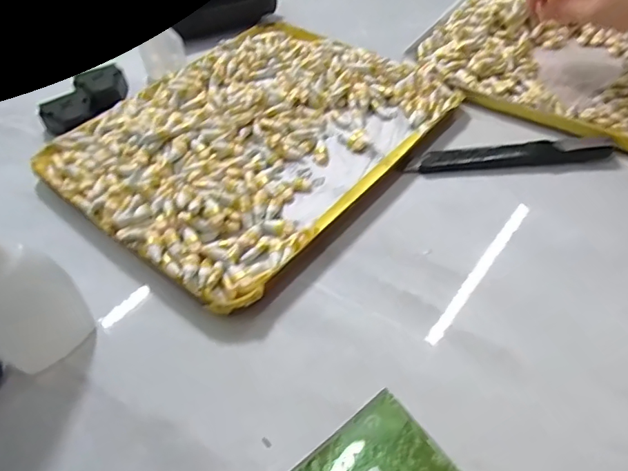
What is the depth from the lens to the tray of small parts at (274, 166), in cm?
34.5
